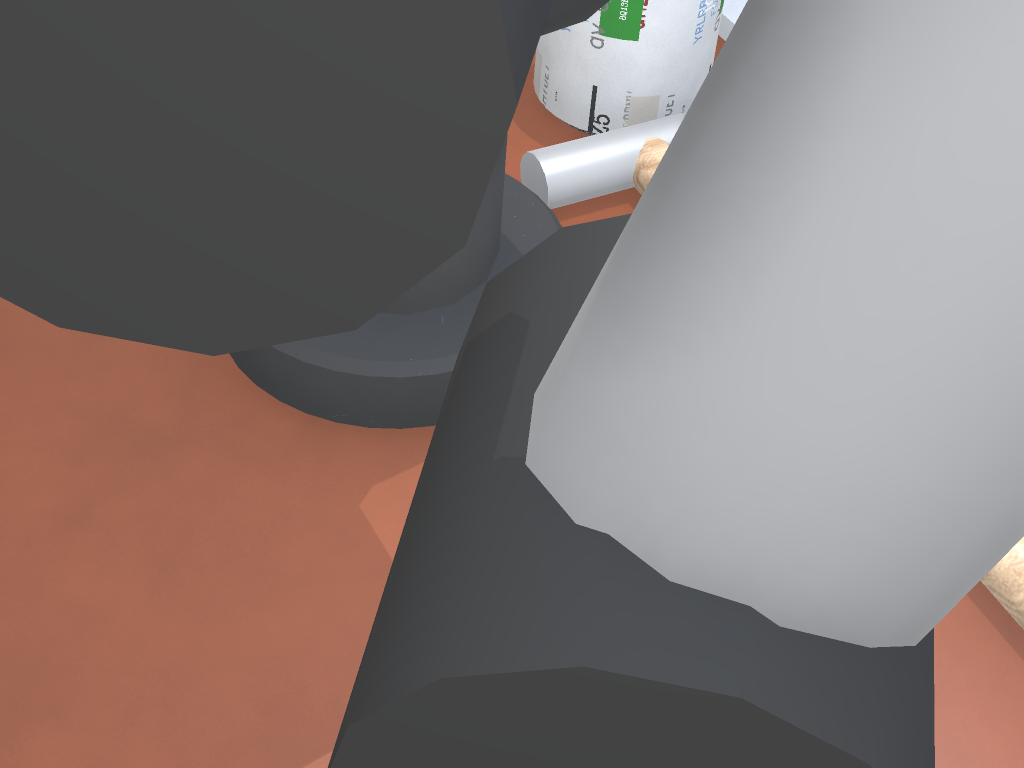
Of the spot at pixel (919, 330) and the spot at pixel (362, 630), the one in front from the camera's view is the spot at pixel (919, 330).
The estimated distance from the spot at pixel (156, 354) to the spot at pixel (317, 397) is 8 cm.
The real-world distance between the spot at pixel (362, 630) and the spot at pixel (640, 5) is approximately 31 cm.
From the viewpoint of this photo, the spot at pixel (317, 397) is 58 cm away.
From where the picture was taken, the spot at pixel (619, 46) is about 69 cm away.
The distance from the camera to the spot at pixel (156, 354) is 61 cm.
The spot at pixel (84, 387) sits 59 cm from the camera.
